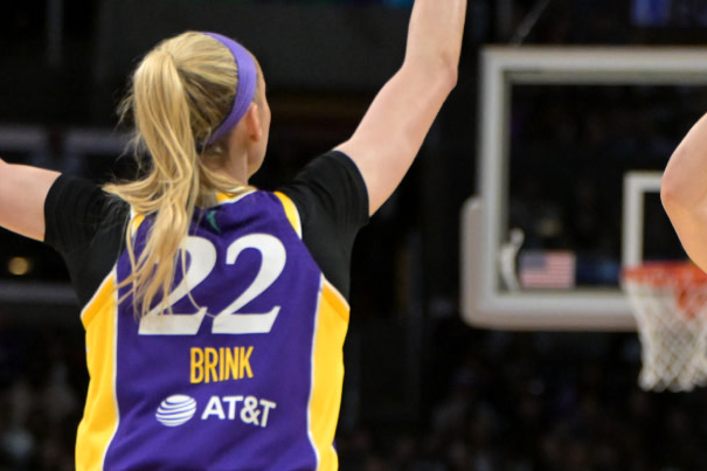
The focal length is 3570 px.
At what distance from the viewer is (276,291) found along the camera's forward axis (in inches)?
249

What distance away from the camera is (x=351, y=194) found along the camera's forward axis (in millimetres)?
6679

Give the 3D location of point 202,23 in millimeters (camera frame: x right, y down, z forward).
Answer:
(-1477, -2074, 35027)

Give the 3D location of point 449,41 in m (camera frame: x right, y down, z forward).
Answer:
(0.19, -0.39, 7.08)

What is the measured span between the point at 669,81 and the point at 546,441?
13.3 meters

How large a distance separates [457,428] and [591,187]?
1008 centimetres

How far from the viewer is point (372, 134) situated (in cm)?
684

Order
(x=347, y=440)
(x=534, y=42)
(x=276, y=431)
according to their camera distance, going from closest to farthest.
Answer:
(x=276, y=431)
(x=534, y=42)
(x=347, y=440)

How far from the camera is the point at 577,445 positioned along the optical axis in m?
30.0

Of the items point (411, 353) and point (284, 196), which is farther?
point (411, 353)

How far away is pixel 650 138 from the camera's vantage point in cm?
2072

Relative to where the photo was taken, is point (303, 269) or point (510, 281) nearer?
point (303, 269)

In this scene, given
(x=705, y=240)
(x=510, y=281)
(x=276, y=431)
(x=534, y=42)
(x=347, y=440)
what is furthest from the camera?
(x=347, y=440)

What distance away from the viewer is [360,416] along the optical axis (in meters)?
33.2

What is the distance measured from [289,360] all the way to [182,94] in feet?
1.71

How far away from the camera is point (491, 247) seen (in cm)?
1775

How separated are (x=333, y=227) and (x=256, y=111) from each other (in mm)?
269

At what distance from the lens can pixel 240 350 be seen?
6.26 meters

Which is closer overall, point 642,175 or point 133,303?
point 133,303

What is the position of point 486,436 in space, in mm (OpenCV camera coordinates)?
(1150, 1736, 30797)

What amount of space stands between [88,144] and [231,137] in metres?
26.9

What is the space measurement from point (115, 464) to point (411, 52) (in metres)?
1.24

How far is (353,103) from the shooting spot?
3626 cm
